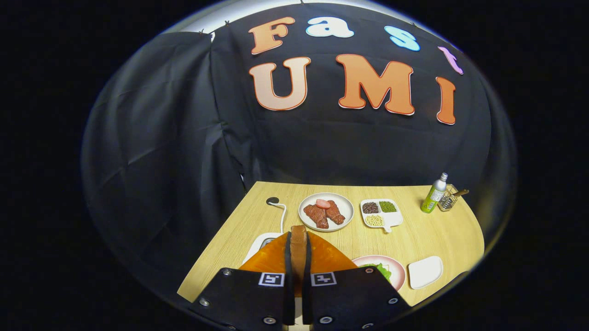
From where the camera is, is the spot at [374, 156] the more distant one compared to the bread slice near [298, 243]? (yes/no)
yes

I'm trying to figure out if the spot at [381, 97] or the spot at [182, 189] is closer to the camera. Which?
the spot at [381, 97]

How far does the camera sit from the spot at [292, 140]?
approx. 76.5 cm

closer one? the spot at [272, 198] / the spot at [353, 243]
the spot at [353, 243]

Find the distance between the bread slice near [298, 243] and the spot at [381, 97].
approx. 69.3 cm

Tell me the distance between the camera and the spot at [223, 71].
approx. 58.4 cm

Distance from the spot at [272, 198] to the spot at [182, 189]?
approx. 48.1 cm

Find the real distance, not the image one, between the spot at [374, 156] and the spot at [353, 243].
approx. 48.9 cm

